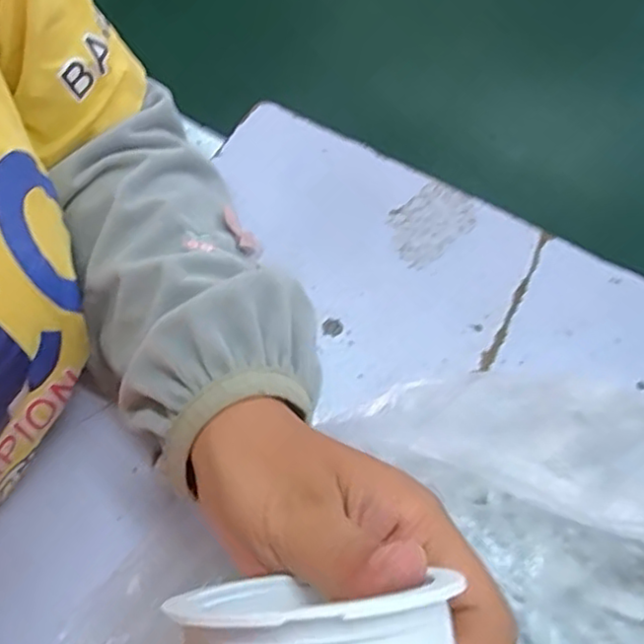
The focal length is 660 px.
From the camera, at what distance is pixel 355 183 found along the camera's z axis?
0.42 m

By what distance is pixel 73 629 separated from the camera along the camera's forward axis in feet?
0.92

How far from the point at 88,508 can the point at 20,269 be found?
13.9cm

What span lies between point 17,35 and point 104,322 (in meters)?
0.13

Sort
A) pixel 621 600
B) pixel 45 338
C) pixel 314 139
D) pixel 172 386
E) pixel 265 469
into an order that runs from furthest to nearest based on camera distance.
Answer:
pixel 314 139 > pixel 621 600 > pixel 45 338 > pixel 172 386 > pixel 265 469

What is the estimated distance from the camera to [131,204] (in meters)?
0.30

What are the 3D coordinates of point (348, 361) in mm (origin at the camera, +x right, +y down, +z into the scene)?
(14, 20, 368)

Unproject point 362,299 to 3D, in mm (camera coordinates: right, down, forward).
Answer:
(23, -14, 388)

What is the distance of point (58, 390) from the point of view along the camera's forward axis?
296mm

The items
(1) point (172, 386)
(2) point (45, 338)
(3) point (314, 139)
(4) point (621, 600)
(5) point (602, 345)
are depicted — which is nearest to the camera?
(1) point (172, 386)

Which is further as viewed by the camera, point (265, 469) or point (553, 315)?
point (553, 315)

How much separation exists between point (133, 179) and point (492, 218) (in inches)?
8.72

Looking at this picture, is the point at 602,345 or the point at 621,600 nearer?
the point at 621,600

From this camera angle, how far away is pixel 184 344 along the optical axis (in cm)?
24.3

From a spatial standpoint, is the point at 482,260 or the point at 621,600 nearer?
the point at 621,600

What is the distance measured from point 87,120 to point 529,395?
25.3 centimetres

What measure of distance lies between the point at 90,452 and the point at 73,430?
0.049 ft

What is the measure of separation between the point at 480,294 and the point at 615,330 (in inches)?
2.91

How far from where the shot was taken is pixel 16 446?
291 millimetres

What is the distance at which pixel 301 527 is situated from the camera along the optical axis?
0.646 ft

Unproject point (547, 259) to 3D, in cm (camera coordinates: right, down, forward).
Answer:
(13.2, -3.8, 40.7)

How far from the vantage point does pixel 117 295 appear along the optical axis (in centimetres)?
28.3

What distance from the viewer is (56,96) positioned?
290 millimetres
